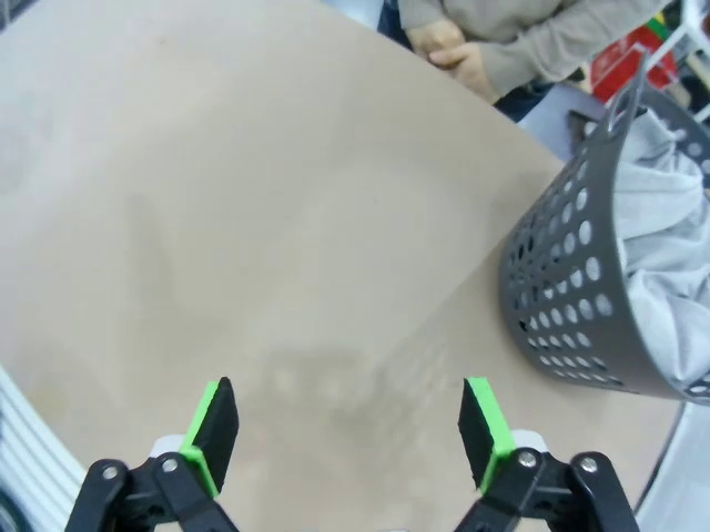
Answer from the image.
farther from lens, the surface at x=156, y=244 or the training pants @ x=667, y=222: surface at x=156, y=244
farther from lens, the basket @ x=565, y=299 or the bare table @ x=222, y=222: bare table
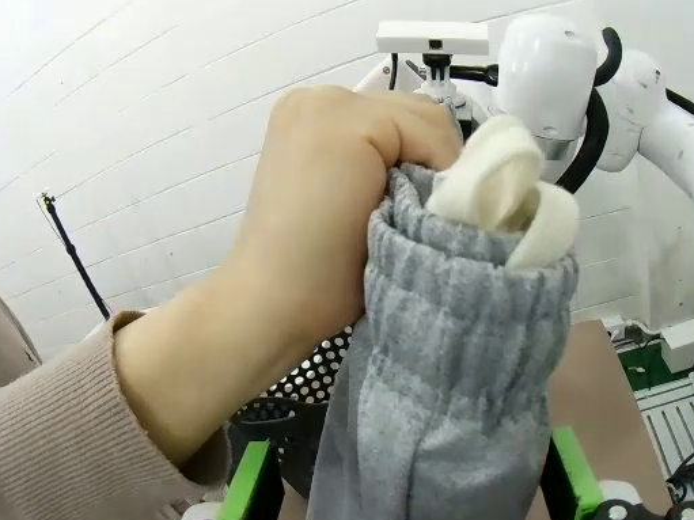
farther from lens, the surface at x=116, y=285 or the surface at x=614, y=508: surface at x=116, y=285
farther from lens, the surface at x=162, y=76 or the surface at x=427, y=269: surface at x=162, y=76
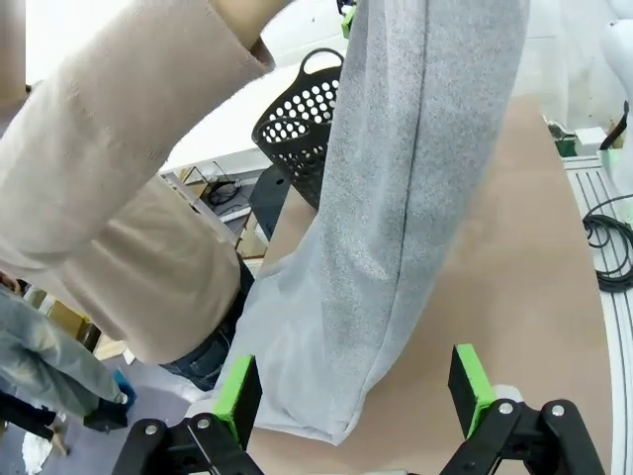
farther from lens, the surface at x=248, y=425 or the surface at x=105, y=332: surface at x=105, y=332
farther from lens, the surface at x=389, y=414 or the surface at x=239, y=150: surface at x=239, y=150
